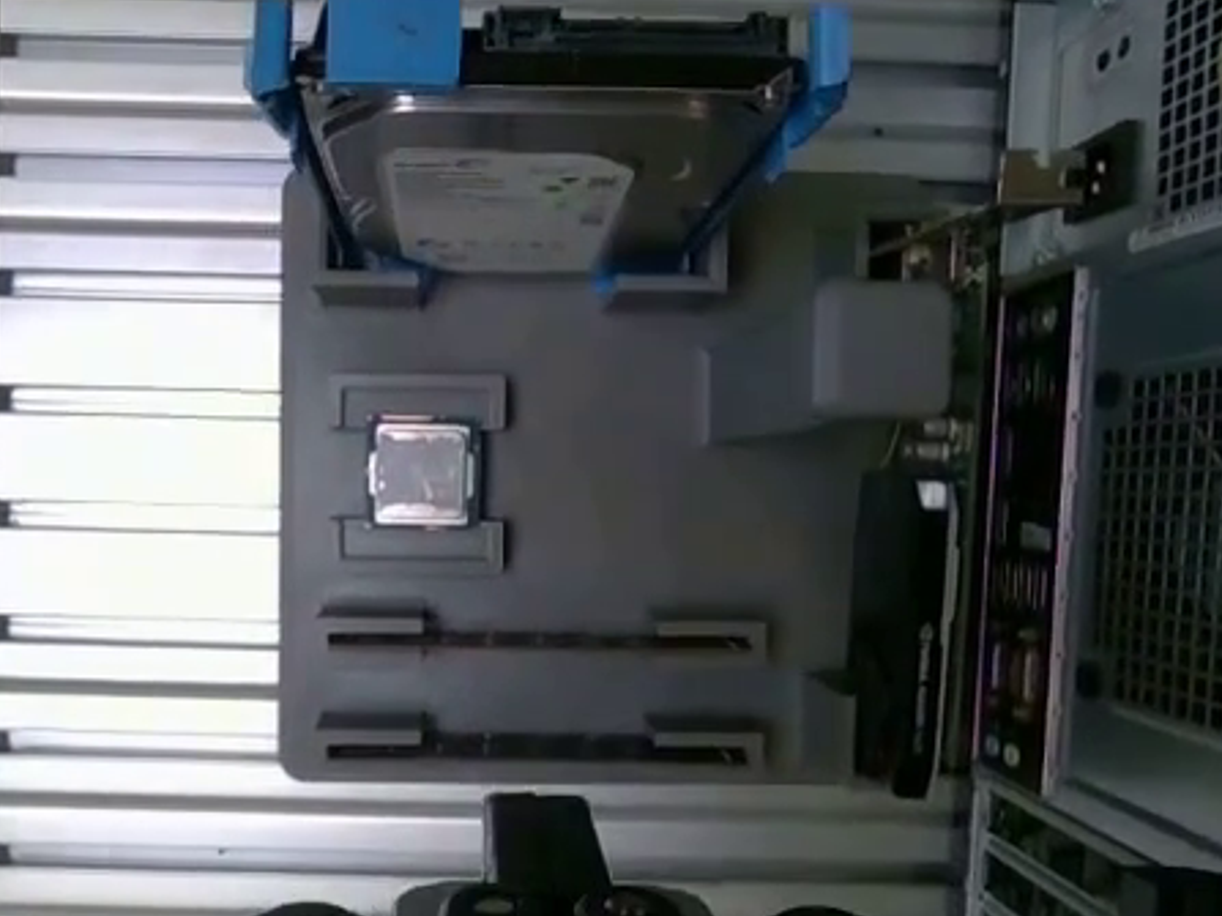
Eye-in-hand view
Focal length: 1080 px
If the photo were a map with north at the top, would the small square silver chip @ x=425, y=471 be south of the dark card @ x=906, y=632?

no

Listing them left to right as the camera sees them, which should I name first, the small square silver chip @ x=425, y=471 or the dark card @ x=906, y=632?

the small square silver chip

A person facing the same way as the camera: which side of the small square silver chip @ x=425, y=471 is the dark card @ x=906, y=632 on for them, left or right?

right

